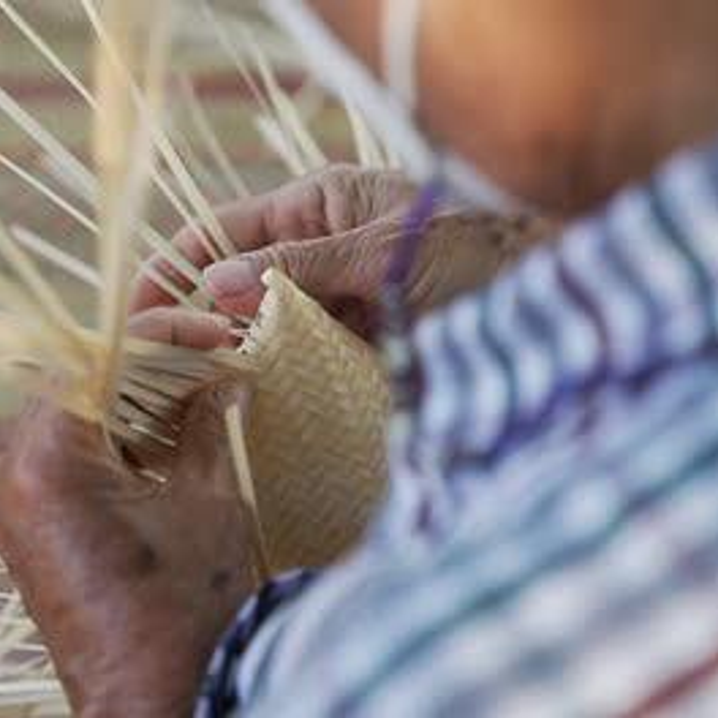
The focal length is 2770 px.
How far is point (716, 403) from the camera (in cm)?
69.8
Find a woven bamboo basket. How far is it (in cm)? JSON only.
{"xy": [314, 428], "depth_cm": 95.5}
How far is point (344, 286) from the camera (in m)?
1.02
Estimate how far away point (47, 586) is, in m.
0.89
